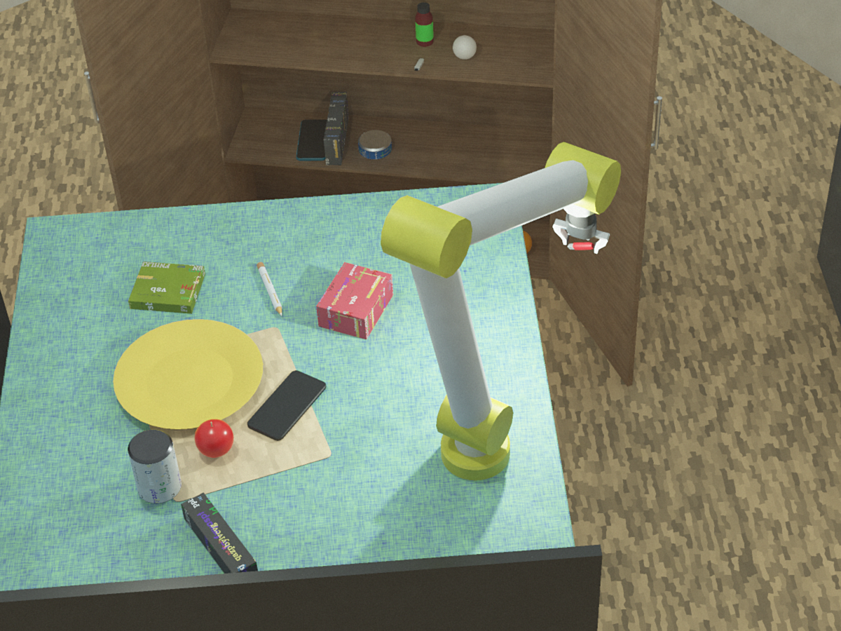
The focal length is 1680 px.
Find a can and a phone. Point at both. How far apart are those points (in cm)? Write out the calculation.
Can: pixel (154, 466), depth ~ 272.6 cm
Phone: pixel (286, 405), depth ~ 293.0 cm
Gap across the image ~ 21.7 cm
Depth gap = 293.0 - 272.6 = 20.4 cm
Total distance = sqrt(gap across the image**2 + depth gap**2) = sqrt(21.7**2 + 20.4**2) = 29.8 cm
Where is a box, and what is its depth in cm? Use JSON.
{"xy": [217, 535], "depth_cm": 269.6}
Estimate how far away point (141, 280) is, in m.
3.149
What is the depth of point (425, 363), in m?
3.003
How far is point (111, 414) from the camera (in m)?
2.944
